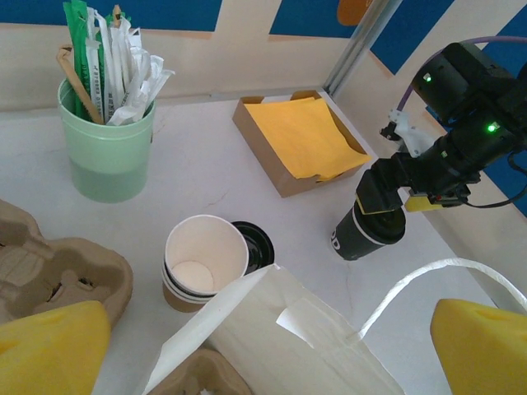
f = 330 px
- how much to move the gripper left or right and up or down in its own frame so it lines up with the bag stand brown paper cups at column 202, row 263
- 8.7cm to the left; 19.9cm down
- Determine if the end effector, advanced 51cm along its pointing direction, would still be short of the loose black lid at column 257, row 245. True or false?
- False
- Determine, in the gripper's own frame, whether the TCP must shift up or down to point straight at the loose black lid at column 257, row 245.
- Down
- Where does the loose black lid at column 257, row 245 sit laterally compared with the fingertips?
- 1.4cm to the left
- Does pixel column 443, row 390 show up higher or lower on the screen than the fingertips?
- Lower
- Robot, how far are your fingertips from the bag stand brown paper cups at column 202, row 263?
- ~35.8cm
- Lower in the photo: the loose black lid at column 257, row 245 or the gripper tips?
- The gripper tips
